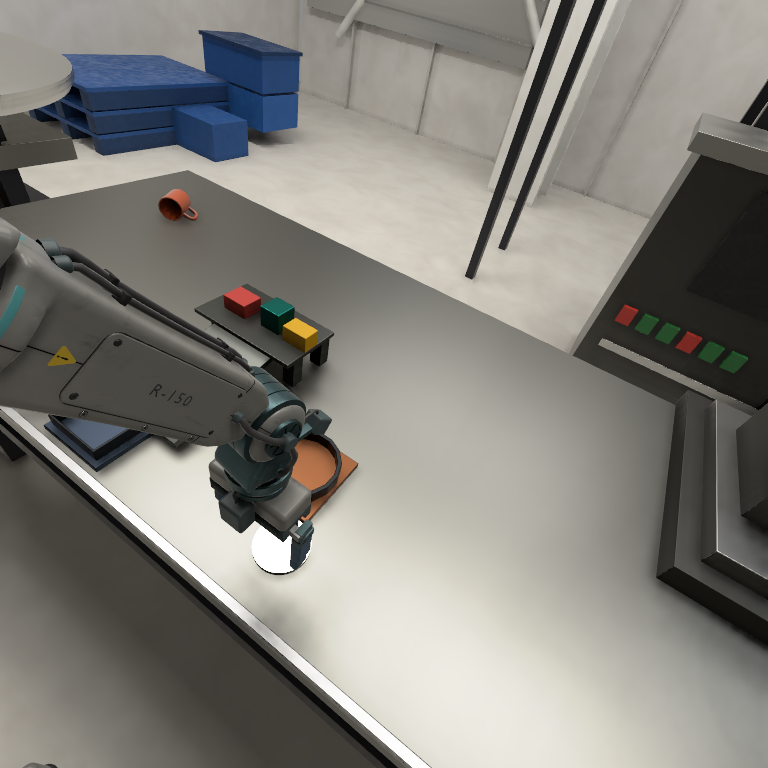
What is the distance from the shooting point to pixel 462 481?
2.646 ft

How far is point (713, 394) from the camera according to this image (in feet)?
6.075

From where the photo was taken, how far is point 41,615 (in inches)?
46.47

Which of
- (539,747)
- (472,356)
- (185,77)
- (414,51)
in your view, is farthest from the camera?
(414,51)

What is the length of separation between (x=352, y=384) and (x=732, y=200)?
1583 millimetres

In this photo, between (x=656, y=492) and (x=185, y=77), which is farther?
(x=185, y=77)

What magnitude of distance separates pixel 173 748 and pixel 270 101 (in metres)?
4.699

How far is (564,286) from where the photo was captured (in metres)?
3.254

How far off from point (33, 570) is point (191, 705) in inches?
24.82

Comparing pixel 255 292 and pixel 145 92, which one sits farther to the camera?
pixel 145 92

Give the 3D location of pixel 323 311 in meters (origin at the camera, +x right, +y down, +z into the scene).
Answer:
(-0.161, -0.193, 1.121)

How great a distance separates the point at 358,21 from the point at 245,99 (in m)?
2.658

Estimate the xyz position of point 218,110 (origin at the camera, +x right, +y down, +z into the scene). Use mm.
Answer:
(-1534, -2535, 3907)

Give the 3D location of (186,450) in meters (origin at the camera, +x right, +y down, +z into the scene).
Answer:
(-0.350, 0.118, 0.747)

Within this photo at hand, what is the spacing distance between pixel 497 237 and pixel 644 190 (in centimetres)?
243.5

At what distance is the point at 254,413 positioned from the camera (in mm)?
337

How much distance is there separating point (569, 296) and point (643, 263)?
1429mm

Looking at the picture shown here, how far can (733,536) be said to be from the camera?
715 mm

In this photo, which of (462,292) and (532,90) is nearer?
(532,90)

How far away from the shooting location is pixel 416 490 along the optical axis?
774 mm

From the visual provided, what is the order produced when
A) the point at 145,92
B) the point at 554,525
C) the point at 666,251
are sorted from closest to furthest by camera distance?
the point at 554,525
the point at 666,251
the point at 145,92

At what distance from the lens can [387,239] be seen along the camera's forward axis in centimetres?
328.8

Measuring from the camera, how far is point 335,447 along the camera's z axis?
764 millimetres
